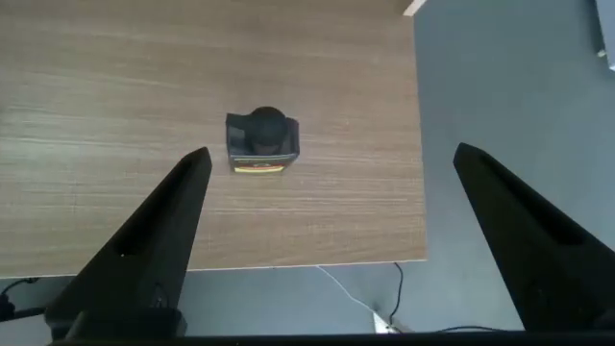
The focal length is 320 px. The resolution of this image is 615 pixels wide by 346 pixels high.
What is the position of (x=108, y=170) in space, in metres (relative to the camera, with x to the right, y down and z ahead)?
(-0.222, -0.003, 0.350)

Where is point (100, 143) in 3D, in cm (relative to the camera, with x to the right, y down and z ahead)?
(-23.3, -3.4, 35.2)

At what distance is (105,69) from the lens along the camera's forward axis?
364 millimetres

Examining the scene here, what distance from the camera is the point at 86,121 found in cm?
35.2

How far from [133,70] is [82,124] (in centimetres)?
8.4

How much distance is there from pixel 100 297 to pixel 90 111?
36.5 centimetres

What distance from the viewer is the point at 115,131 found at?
1.173 feet

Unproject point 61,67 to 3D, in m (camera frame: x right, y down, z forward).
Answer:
(-0.277, -0.120, 0.353)

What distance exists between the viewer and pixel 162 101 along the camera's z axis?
0.37 metres

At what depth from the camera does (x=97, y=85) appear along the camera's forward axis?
360 mm

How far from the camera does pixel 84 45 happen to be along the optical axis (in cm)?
36.2

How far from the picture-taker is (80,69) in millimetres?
357

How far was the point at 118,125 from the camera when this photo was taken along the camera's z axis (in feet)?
1.18

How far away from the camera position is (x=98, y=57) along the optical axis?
0.36 metres
